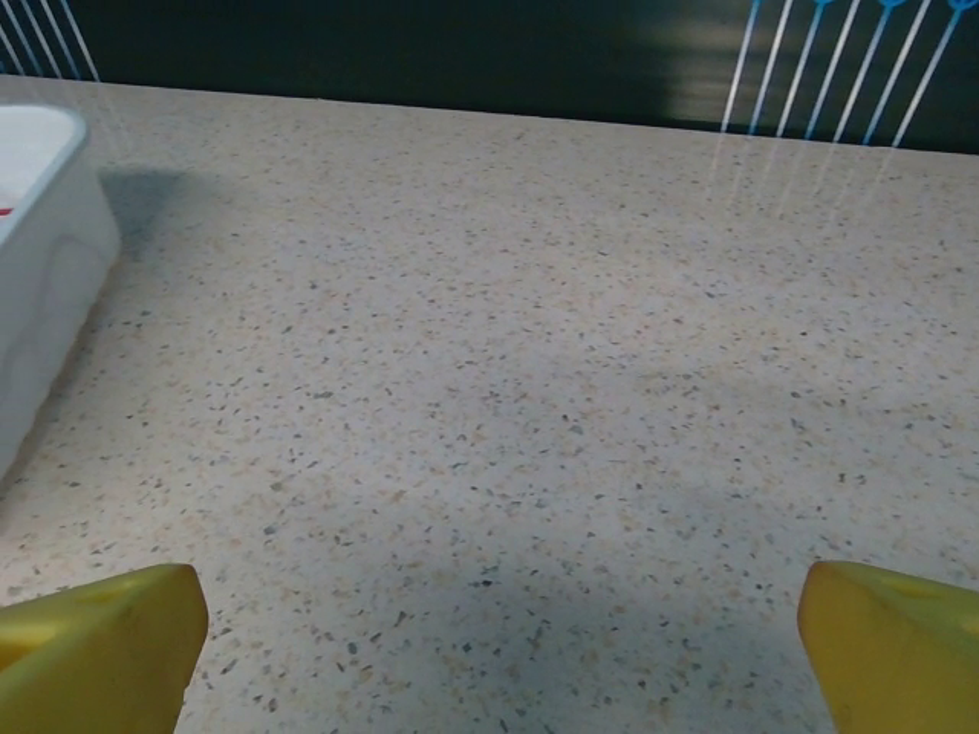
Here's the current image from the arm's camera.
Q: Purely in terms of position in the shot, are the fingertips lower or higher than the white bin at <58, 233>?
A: Lower.
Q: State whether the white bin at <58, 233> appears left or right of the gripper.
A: Left.
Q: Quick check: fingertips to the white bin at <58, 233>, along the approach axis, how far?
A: Around 173 mm.
